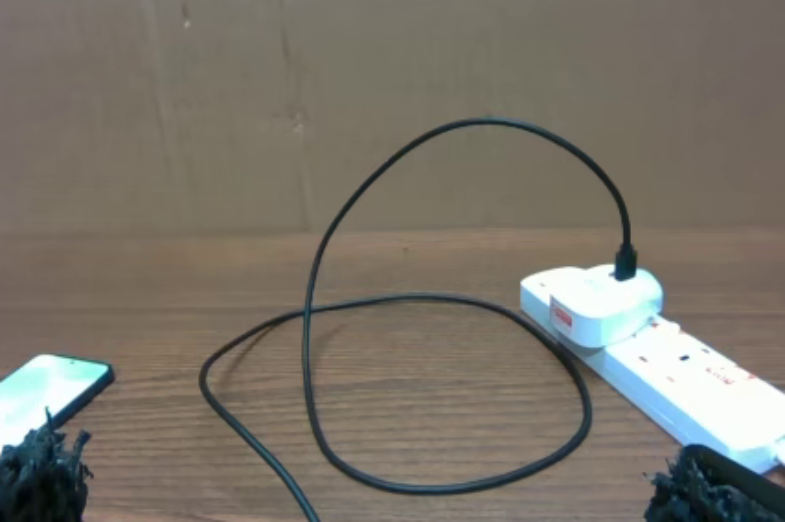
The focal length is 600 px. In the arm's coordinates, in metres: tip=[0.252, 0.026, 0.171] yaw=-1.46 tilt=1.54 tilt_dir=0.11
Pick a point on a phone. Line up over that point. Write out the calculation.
Phone: at (54, 383)
Where the gripper would land: below the image
Error right in the image ≈ -0.246 m
Error up in the image ≈ 0.264 m
Image right, in the arm's axes = (cos(yaw), sin(yaw)) = (cos(-1.46), sin(-1.46)) = (0.111, -0.994)
Image up, in the arm's axes = (-sin(yaw), cos(yaw)) = (0.994, 0.111)
Move = error right * image right + error up * image up = -0.246 * (0.111, -0.994) + 0.264 * (0.994, 0.111) = (0.235, 0.274) m
Goal = tip + move = (0.252, 0.026) + (0.235, 0.274) = (0.487, 0.300) m
Distance to move = sqrt(0.235^2 + 0.274^2) = 0.361 m
Lined up to begin with (within 0.02 m)? 0.361 >= 0.02, so no
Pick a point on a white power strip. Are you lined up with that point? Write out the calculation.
White power strip: at (721, 410)
Where the gripper would land: below the image
Error right in the image ≈ 0.173 m
Error up in the image ≈ 0.181 m
Image right, in the arm's axes = (cos(yaw), sin(yaw)) = (cos(-1.46), sin(-1.46)) = (0.111, -0.994)
Image up, in the arm's axes = (-sin(yaw), cos(yaw)) = (0.994, 0.111)
Move = error right * image right + error up * image up = 0.173 * (0.111, -0.994) + 0.181 * (0.994, 0.111) = (0.199, -0.152) m
Goal = tip + move = (0.252, 0.026) + (0.199, -0.152) = (0.451, -0.126) m
Distance to move = sqrt(0.199^2 + (-0.152)^2) = 0.250 m
Lined up (within 0.02 m)? 0.250 >= 0.02, so no
